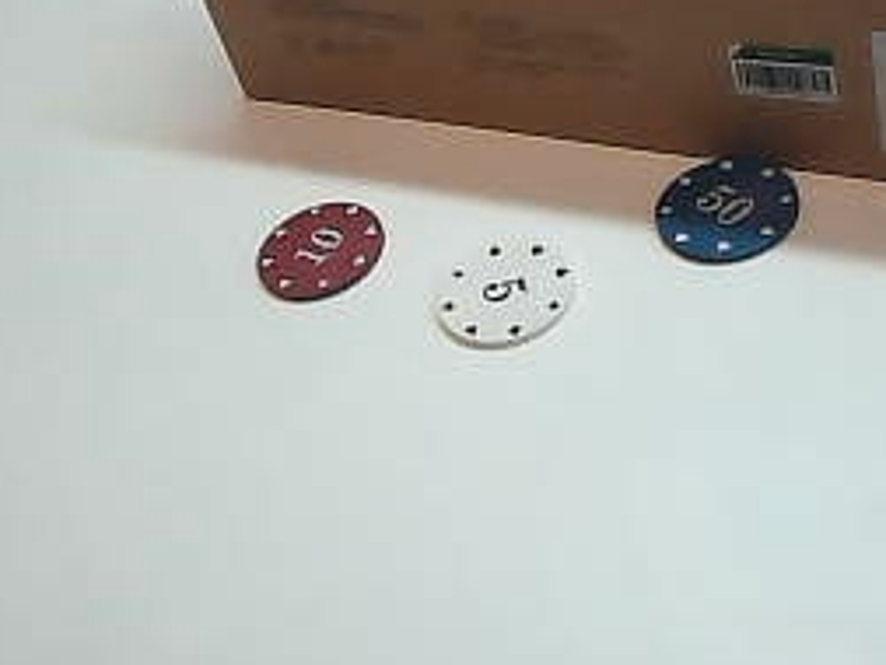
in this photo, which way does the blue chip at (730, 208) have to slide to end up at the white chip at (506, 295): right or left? left
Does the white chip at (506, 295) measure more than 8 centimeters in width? no
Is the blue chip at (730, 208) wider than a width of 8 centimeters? no
